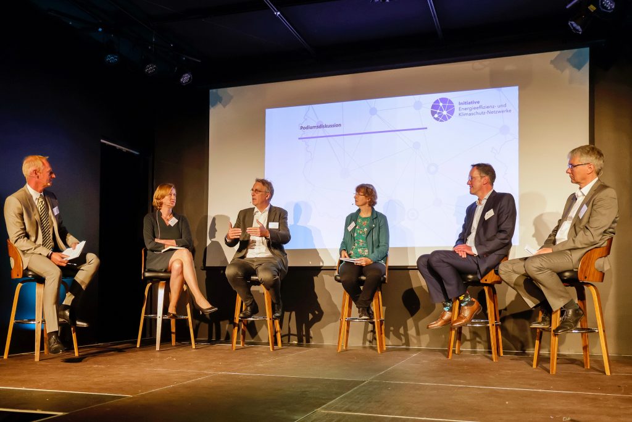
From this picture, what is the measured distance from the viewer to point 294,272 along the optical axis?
561cm

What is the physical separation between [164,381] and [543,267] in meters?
2.37

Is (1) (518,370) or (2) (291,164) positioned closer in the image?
(1) (518,370)

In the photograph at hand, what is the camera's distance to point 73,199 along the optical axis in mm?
5137

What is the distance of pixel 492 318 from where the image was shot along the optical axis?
13.6 ft

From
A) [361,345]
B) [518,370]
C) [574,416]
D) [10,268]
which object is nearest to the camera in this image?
[574,416]

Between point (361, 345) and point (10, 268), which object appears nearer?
point (10, 268)

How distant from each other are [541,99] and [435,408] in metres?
3.41

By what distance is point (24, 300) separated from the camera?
4.56 m

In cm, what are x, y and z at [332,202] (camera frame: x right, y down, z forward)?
(16, -8, 554)

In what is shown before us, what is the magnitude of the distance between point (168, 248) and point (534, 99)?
3.44m

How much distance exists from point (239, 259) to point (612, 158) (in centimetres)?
325

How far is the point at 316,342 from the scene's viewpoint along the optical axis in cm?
549

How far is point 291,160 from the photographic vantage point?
18.8 ft

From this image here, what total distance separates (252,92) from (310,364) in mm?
3135

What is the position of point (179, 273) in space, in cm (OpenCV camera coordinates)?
(-116, 53, 495)

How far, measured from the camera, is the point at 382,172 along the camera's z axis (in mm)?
5398

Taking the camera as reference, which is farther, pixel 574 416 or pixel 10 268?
pixel 10 268

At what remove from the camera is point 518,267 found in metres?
3.85

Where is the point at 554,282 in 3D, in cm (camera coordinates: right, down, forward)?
(148, 44, 359)

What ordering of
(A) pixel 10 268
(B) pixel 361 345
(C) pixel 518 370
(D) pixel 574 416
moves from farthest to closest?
(B) pixel 361 345
(A) pixel 10 268
(C) pixel 518 370
(D) pixel 574 416

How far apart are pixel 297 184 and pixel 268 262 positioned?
1.07 meters

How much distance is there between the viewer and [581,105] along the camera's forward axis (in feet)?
16.1
